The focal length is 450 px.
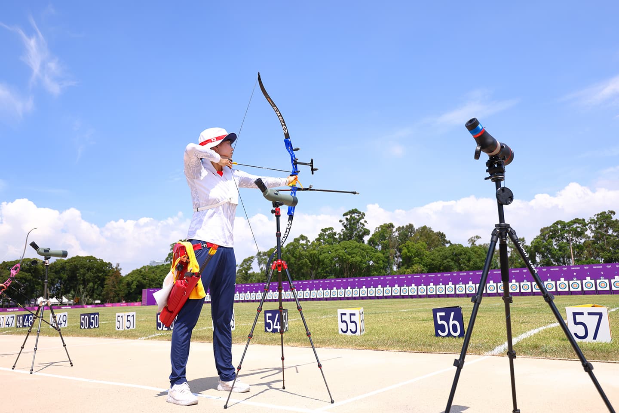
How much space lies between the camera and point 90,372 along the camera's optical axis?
19.6 feet

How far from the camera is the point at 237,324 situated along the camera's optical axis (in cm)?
1482

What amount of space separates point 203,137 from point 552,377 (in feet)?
14.5

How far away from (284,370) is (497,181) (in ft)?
12.2

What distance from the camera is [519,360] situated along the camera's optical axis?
571cm

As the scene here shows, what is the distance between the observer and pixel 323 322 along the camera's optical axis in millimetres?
13727

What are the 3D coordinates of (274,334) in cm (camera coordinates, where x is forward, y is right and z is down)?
(1041, -81, 297)

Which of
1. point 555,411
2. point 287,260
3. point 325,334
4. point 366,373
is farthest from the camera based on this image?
point 287,260

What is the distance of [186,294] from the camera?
4.29m

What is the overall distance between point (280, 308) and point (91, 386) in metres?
2.25

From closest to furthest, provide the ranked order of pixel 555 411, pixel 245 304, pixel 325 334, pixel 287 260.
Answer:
pixel 555 411, pixel 325 334, pixel 245 304, pixel 287 260

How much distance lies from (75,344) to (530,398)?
9.91 m

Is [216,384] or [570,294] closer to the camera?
[216,384]

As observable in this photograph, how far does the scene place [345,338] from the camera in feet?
29.5

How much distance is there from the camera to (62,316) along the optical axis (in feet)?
55.0

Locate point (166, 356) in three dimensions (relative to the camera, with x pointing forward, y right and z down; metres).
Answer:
(7.53, -2.41, 2.52)

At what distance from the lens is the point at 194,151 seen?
4.45m

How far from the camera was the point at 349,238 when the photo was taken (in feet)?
255

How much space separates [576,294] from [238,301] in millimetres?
29971

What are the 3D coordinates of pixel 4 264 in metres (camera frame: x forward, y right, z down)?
(67.38, -45.87, 8.68)

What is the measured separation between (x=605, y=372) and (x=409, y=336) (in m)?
4.33

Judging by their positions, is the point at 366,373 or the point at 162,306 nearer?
the point at 162,306

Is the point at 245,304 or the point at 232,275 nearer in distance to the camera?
the point at 232,275
